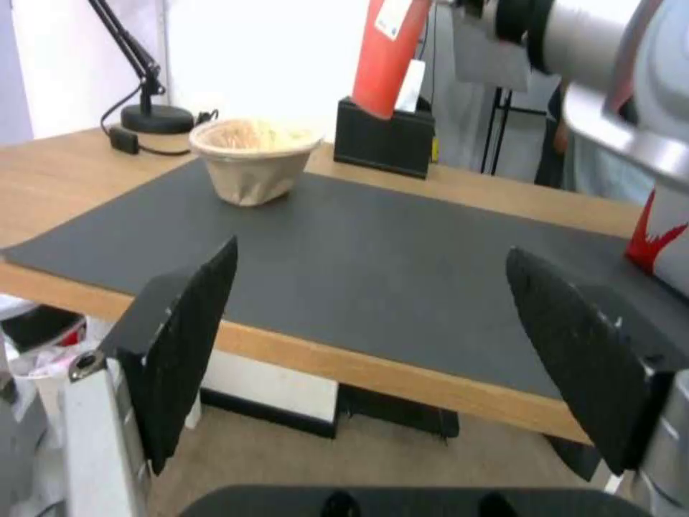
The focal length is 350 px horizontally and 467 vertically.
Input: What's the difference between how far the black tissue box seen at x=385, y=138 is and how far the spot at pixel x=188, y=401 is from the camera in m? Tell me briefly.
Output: 0.61 m.
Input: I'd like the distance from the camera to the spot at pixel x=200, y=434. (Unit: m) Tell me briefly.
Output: Looks like 1.19 m.
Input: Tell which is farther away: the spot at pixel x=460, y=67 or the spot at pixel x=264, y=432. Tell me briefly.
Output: The spot at pixel x=460, y=67 is the more distant one.
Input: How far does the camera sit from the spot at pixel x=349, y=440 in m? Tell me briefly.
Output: Estimated at 1.26 m.
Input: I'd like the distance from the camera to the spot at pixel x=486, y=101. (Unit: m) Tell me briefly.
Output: I'd say 2.83 m.
